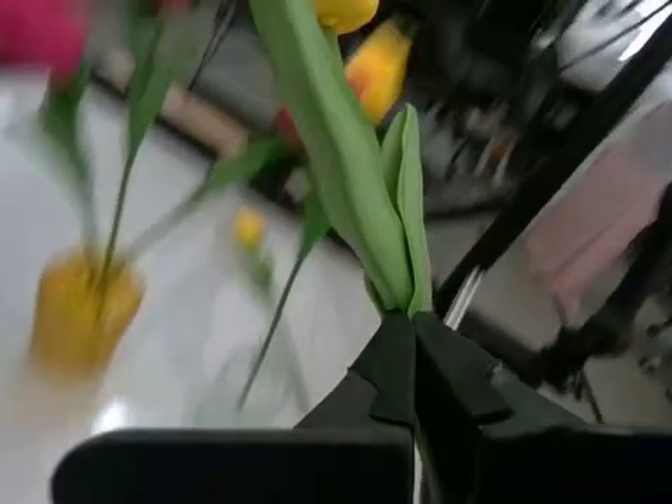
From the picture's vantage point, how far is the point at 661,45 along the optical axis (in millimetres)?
544

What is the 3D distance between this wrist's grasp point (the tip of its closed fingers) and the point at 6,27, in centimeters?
18.8

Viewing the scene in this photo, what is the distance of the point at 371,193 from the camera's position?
0.114 meters

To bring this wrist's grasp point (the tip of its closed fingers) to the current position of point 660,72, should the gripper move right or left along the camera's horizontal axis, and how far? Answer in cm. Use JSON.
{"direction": "right", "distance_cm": 39.5}

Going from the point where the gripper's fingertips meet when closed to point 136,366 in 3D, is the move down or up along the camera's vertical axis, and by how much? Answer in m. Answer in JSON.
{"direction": "down", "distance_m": 0.082}

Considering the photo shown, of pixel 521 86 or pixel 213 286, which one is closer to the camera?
pixel 521 86

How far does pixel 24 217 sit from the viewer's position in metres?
0.469

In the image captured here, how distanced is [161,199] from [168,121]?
205 mm

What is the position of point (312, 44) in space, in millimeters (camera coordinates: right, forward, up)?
(-6, 118, 54)

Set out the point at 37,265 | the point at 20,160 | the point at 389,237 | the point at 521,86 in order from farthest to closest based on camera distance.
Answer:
the point at 20,160
the point at 37,265
the point at 521,86
the point at 389,237

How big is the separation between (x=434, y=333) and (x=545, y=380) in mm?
809

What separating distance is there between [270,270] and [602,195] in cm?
394.7

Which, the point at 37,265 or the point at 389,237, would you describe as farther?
the point at 37,265

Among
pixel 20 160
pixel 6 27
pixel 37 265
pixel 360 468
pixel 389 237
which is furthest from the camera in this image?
pixel 20 160

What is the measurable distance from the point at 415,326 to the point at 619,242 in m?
4.159

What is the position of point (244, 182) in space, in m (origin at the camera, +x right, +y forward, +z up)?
(-0.148, 0.753, 0.113)

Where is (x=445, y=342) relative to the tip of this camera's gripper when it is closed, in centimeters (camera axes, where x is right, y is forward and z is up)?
(0.4, -2.5, 0.3)

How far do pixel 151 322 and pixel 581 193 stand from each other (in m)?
4.268

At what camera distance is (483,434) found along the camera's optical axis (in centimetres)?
5.4

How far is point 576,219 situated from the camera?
3.887 metres

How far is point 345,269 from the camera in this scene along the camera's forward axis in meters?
0.724

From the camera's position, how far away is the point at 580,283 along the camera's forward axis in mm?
3784

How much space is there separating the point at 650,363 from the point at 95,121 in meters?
4.412

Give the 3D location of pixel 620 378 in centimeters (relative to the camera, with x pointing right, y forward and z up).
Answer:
(223.9, 339.9, -99.6)

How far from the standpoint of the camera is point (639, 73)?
561mm

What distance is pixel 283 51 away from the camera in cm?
12.0

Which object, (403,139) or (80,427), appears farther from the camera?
(80,427)
